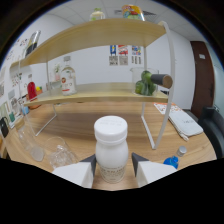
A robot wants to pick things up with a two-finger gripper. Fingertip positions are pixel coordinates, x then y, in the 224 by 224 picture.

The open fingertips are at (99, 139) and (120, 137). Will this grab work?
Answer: No

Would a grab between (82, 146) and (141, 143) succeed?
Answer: Yes

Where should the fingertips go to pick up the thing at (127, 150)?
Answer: [[88, 144], [134, 142]]

